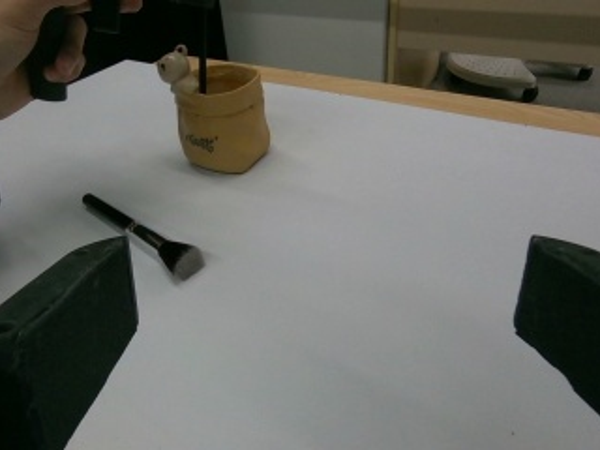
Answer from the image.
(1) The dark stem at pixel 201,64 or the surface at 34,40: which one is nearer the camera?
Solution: surface at 34,40
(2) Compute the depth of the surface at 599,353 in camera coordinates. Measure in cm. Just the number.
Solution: 7.5
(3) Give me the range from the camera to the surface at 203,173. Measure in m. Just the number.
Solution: 0.377
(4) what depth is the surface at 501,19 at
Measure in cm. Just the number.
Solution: 126.8
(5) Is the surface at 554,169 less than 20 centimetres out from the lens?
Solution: Nope.
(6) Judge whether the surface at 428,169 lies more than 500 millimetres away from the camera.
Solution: Nope.
